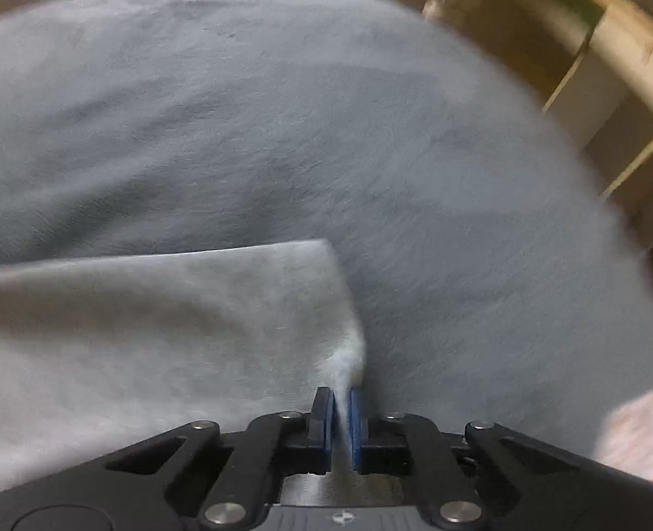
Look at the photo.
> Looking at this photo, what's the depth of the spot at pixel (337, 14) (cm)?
About 36.5 cm.
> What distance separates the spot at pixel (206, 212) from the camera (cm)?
Depth: 19.2 cm.
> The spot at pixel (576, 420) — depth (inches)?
Roughly 7.0 in from the viewpoint.
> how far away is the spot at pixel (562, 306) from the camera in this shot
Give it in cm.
22.2 cm or so.
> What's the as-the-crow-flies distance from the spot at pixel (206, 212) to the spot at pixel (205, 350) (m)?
Straight line: 0.079 m.
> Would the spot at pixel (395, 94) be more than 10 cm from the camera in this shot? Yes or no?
yes
